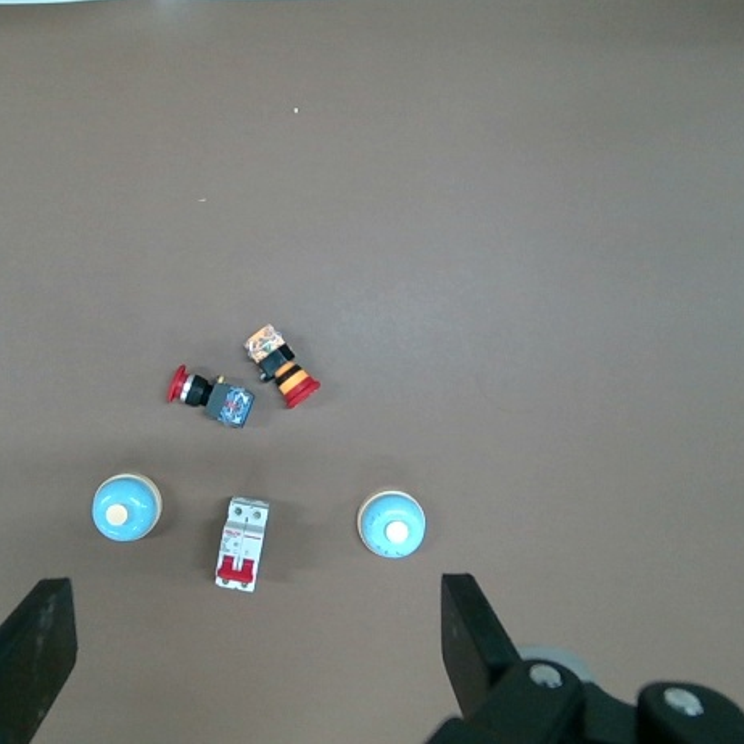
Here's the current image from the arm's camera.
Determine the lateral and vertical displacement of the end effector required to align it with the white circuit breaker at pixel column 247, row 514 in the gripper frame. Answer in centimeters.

In the end effector's frame, pointing the fingers straight at the white circuit breaker at pixel column 247, row 514 calls for a shift of 3.2 centimeters left and 12.6 centimeters down.

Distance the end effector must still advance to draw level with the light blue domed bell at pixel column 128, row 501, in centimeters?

Close to 39.1 centimeters.

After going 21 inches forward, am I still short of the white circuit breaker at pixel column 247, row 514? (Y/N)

N.

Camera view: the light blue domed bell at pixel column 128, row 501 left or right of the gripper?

Easy: left.

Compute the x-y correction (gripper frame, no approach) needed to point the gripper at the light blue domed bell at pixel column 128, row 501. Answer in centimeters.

The sideways and vertical offset from the gripper's axis to the light blue domed bell at pixel column 128, row 501 is 14.0 centimeters left and 11.5 centimeters down.

